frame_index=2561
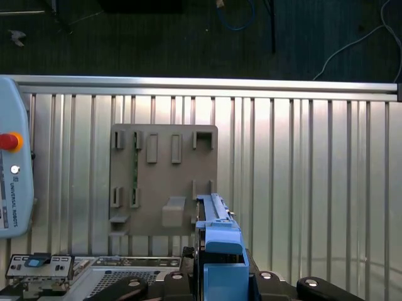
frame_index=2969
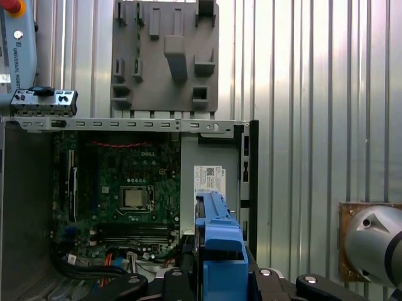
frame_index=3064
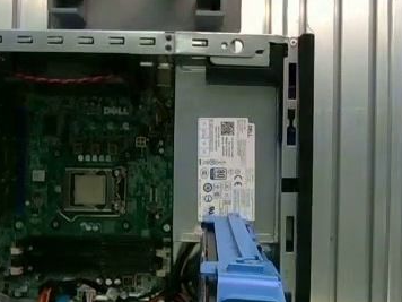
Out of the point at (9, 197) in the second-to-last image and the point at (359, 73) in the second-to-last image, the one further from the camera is the point at (359, 73) in the second-to-last image.
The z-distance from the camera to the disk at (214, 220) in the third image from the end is 0.14 m.
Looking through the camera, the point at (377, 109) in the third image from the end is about 0.51 m away.
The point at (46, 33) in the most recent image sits 0.32 m from the camera.
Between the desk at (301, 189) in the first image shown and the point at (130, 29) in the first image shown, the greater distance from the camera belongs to the point at (130, 29) in the first image shown.
